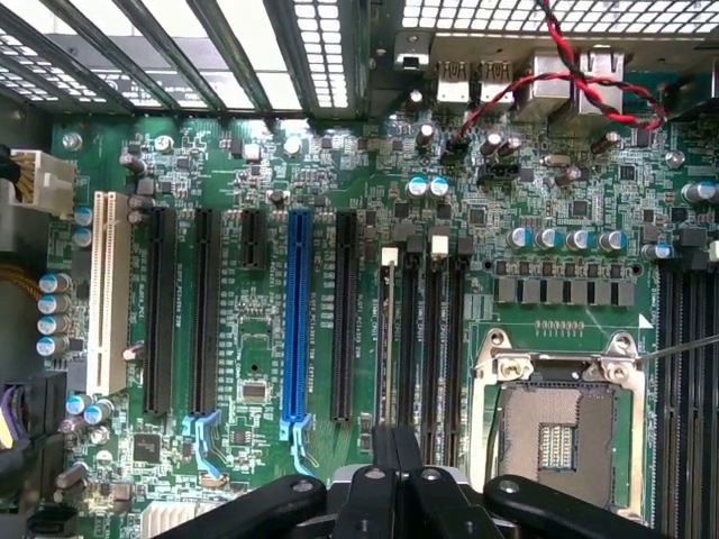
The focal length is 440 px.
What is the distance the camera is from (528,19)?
0.500 ft

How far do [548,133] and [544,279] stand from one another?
6.5 cm

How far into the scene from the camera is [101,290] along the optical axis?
0.18 m

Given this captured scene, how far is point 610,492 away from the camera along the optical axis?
0.631 feet

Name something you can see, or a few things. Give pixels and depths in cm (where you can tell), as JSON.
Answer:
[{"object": "motherboard", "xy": [258, 372], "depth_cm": 19.7}, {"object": "ram", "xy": [385, 337]}]

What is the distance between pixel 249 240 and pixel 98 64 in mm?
83

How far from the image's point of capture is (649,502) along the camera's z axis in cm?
19.4

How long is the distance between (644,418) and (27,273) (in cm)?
27.9

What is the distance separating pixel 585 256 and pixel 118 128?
0.717 feet

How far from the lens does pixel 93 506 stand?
0.645ft

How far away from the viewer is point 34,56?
150 millimetres

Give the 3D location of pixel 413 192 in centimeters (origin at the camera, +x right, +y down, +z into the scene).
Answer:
(2.4, -3.5, 19.0)

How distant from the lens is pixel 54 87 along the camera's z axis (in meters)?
0.17

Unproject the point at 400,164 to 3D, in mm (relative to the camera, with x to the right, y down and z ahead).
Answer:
(19, -49, 198)

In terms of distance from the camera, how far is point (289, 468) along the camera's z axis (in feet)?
0.64
